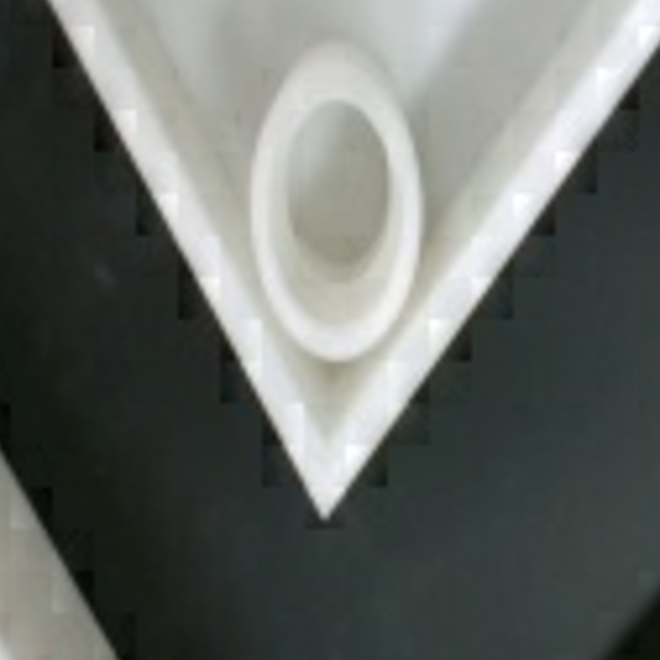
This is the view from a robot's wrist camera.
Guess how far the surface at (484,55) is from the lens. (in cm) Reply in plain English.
Relative to the camera, the surface at (484,55) sits at a depth of 17.7 centimeters.
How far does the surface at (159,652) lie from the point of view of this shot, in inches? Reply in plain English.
From the viewpoint of this photo, the surface at (159,652) is 8.0 inches away.
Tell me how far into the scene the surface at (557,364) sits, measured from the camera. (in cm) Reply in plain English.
Relative to the camera, the surface at (557,364) sits at a depth of 18.8 centimeters.
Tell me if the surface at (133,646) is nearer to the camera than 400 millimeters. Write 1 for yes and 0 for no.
1
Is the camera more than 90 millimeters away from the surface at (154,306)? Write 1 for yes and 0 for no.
1
